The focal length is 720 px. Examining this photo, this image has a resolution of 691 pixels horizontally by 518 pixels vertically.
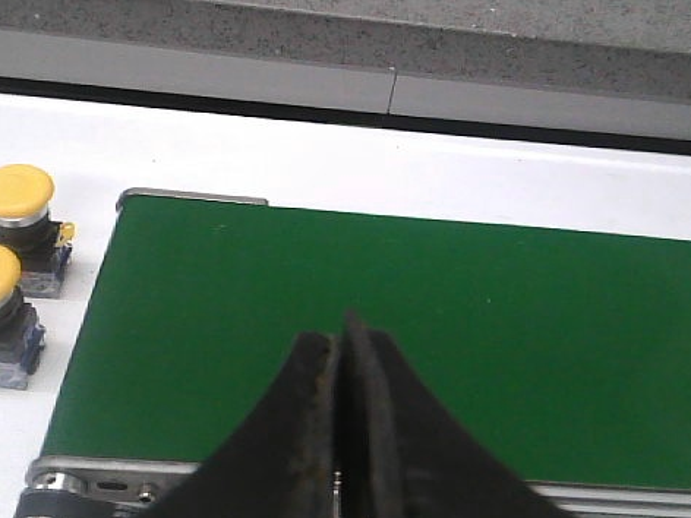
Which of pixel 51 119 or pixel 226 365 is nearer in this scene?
pixel 226 365

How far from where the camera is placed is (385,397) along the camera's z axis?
9.0 cm

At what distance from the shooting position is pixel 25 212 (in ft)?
1.20

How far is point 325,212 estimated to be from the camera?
394mm

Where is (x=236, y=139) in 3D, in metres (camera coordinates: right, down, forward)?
(-0.082, -0.089, 0.535)

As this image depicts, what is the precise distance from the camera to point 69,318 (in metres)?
0.41

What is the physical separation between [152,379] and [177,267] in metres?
0.07

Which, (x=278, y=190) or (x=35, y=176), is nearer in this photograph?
(x=35, y=176)

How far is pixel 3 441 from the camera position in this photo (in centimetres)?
35.9

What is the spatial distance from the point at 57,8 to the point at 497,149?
33.6 centimetres

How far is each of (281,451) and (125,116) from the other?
50.2cm

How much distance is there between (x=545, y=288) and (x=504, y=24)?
0.23 metres

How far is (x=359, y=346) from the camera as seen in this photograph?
0.347 ft

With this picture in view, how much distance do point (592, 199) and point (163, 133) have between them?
0.32 meters

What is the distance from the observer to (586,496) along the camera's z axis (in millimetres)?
308

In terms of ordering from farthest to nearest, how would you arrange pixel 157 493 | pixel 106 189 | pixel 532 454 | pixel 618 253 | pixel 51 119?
pixel 51 119 > pixel 106 189 > pixel 618 253 > pixel 532 454 > pixel 157 493

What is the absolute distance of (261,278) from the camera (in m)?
0.36

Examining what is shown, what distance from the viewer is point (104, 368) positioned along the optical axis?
1.033 ft

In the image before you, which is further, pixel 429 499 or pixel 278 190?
pixel 278 190

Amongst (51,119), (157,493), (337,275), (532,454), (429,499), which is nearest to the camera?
(429,499)

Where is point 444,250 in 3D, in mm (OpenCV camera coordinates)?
(53, -4, 386)

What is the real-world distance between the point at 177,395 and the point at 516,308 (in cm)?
16.9

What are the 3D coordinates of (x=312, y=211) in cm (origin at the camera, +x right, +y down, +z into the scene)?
(-1.8, -2.6, 39.3)
